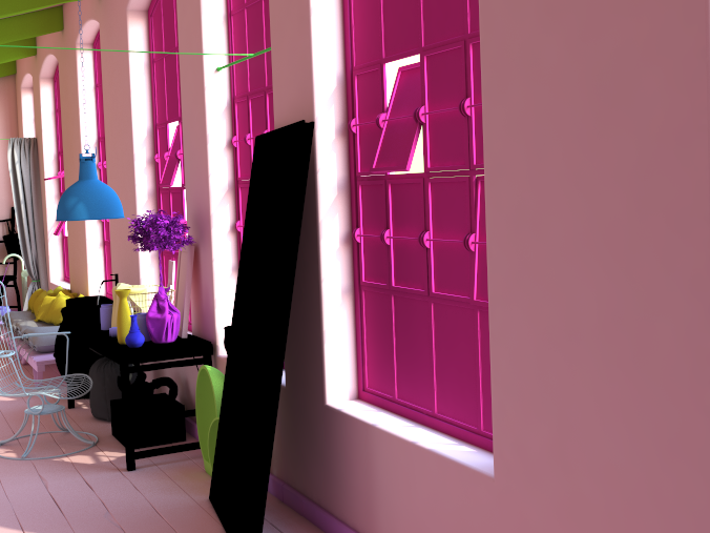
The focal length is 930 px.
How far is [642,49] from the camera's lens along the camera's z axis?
284 centimetres

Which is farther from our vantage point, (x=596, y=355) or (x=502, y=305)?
(x=502, y=305)

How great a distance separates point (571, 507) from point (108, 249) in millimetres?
7965

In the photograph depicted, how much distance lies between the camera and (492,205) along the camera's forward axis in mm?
3574

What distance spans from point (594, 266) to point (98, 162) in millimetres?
8284

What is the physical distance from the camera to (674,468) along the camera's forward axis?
287 cm

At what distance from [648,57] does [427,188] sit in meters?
1.65

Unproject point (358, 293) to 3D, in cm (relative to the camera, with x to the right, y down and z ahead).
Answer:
(2, 15, 504)

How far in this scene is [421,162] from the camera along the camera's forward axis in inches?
470

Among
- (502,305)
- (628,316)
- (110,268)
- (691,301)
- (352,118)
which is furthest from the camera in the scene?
(110,268)

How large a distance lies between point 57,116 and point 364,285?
8947 millimetres

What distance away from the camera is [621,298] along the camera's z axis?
3009 mm

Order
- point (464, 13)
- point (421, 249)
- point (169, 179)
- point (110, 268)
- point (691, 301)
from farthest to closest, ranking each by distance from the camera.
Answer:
point (110, 268)
point (169, 179)
point (421, 249)
point (464, 13)
point (691, 301)

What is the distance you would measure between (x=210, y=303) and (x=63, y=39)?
5.63m

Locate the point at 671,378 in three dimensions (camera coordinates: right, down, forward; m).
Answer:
(0.95, 0.34, 2.85)

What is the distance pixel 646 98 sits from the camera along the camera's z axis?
2843mm

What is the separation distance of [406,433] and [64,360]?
4962mm

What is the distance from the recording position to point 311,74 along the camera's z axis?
490cm

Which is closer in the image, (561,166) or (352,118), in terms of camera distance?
(561,166)

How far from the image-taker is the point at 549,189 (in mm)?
3272

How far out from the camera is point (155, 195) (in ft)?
27.6

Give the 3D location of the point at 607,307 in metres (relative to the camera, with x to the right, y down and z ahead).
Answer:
(0.82, 0.13, 3.07)

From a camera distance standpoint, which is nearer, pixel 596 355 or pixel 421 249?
pixel 596 355
